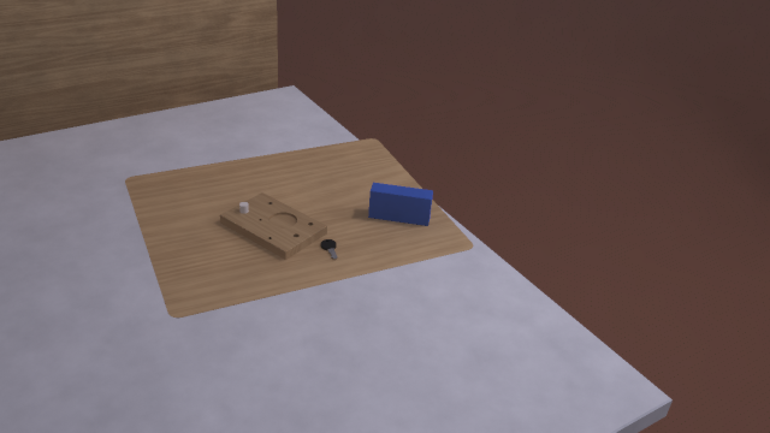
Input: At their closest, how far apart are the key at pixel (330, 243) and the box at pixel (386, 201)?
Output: around 7.9cm
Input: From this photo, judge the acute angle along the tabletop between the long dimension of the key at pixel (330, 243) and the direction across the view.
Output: around 63°
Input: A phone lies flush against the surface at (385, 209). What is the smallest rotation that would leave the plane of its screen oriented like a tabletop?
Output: around 90°
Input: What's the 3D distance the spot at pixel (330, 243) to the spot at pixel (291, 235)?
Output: around 5.3cm
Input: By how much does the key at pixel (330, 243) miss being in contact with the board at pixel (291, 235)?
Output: around 0.9cm
